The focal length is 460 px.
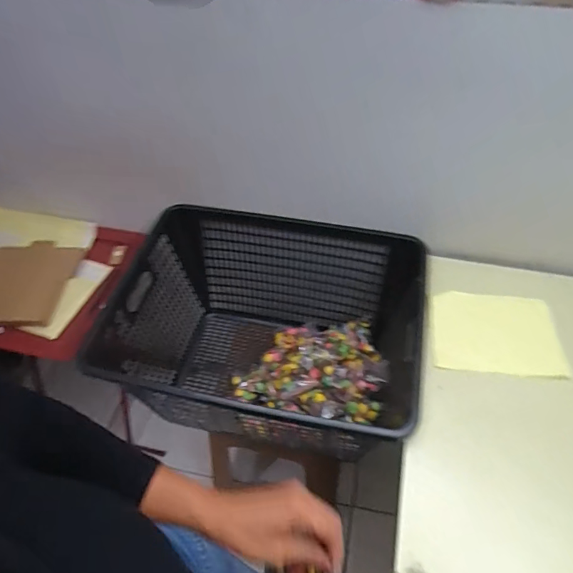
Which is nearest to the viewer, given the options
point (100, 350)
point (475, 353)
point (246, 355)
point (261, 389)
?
point (475, 353)

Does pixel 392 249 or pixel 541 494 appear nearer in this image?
pixel 541 494

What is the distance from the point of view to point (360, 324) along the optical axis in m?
1.072

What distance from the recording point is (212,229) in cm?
102.1

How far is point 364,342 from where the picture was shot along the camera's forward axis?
1.052m

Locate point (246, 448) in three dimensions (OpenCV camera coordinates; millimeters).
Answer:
(-92, 370, 1045)

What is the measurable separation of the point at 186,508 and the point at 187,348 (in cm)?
74.8

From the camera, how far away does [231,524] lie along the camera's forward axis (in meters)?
0.413

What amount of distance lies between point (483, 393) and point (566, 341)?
173 millimetres

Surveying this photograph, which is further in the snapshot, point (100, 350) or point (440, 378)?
point (100, 350)

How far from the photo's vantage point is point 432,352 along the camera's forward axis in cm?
79.3

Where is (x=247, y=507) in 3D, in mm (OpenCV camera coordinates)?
(-36, 205, 425)

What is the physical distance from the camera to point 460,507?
2.380ft

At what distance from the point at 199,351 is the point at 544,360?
29.68 inches

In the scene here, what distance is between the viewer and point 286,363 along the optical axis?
1.009m

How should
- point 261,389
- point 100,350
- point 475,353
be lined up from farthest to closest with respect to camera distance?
point 261,389 → point 100,350 → point 475,353

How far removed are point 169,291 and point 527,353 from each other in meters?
0.736

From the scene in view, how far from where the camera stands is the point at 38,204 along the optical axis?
1134 mm

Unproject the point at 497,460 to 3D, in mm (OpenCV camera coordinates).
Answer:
(335, 276, 728)

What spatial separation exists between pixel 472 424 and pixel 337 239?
0.443 meters

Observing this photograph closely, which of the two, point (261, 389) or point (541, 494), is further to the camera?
point (261, 389)

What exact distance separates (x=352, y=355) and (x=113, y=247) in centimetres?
61.2

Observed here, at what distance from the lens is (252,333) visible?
46.10 inches
